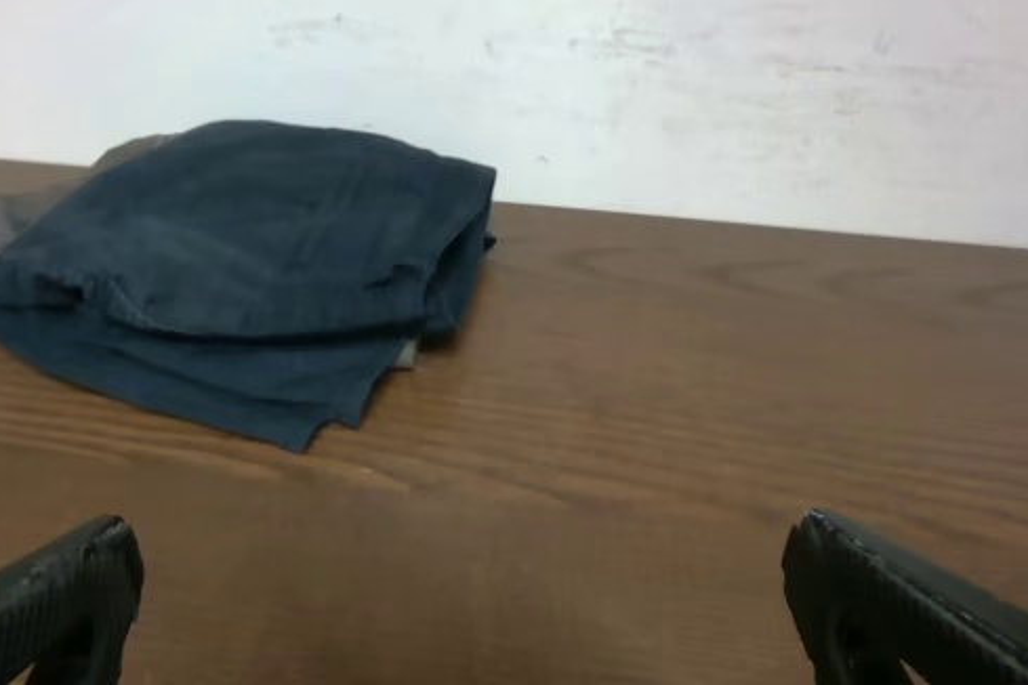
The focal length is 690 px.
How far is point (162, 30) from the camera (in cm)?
56.7
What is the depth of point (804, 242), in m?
0.584
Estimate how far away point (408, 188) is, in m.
0.487
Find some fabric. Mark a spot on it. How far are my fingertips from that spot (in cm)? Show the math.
Where the fingertips would meet: at (457, 549), depth ~ 9.5 cm
Fabric: at (219, 288), depth ~ 38.1 cm
Forward = object depth - fingertip depth = 38.1 - 9.5 = 28.6 cm
Right of the fingertips ~ -13.6 cm
Down from the fingertips ~ -4.4 cm
Total distance = sqrt(forward**2 + right**2 + down**2) = sqrt(28.6**2 + (-13.6)**2 + (-4.4)**2) = 32.0 cm
